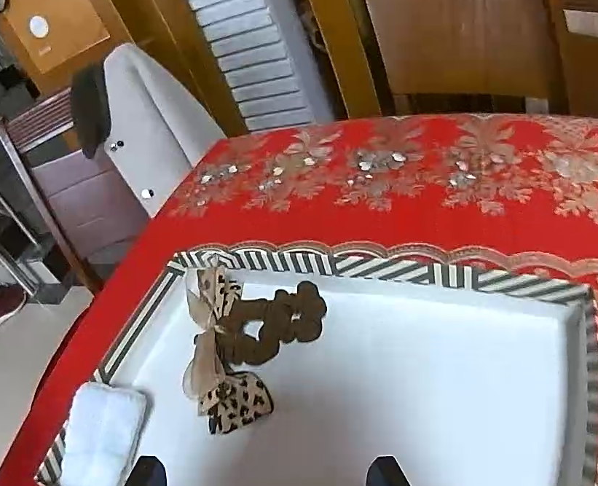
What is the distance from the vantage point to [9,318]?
6.449 ft

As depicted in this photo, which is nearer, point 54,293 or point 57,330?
point 57,330

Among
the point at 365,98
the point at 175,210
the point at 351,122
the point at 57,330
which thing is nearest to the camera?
the point at 175,210

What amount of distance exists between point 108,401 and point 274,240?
211mm

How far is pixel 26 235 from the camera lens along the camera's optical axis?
2.05 m

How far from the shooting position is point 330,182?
468 mm

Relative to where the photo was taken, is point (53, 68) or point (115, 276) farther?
point (53, 68)

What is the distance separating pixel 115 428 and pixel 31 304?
2131 millimetres

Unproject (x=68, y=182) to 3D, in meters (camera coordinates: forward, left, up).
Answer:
(0.916, 0.506, 0.159)

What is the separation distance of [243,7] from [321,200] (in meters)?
0.72

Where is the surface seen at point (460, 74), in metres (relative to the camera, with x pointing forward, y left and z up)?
(0.846, -0.331, 0.362)

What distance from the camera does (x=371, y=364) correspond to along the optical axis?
0.923ft

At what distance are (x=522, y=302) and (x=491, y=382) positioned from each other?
59 mm

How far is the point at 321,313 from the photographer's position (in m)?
0.31

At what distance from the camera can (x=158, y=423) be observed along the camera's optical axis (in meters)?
0.29

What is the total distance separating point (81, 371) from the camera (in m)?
0.36

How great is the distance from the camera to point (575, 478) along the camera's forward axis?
6.95 inches

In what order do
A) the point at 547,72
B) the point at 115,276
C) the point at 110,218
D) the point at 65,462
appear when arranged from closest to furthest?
the point at 65,462, the point at 115,276, the point at 547,72, the point at 110,218

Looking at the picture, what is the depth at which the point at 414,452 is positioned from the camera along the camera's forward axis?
0.23m

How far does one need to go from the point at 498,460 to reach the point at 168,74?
83.7 centimetres

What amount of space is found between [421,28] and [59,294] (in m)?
1.92

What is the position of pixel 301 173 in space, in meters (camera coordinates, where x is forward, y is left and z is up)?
(0.500, -0.004, 0.078)

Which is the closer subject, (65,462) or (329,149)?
(65,462)
